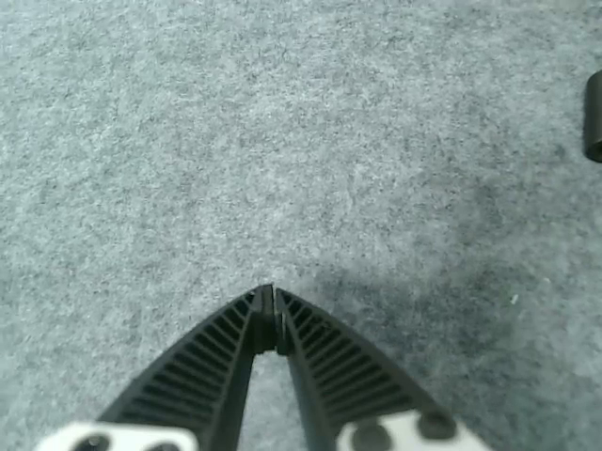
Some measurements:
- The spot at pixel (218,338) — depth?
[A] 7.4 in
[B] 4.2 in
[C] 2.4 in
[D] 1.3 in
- B
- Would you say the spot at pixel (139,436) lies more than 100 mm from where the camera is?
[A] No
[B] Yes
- A
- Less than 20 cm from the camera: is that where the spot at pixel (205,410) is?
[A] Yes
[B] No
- A
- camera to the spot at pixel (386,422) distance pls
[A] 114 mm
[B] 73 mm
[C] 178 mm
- B
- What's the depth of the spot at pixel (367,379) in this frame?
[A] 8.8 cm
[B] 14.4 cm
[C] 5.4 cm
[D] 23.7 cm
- A
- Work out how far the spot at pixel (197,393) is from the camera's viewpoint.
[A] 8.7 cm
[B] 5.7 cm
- A
